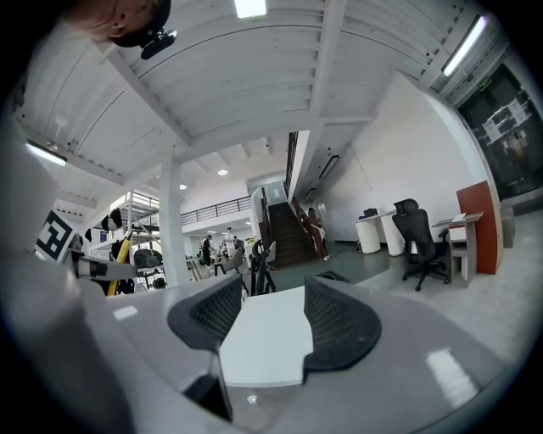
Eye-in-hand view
lens-to-pixel 344,136 distance (cm)	236
pixel 260,292 distance to camera (cm)	91
lens-to-pixel 212,123 distance (cm)	151
pixel 356,214 / pixel 212,123 distance (cm)	376
pixel 368,272 depth estimate (cm)	150
spatial distance pixel 336,188 to pixel 368,272 (cm)	297
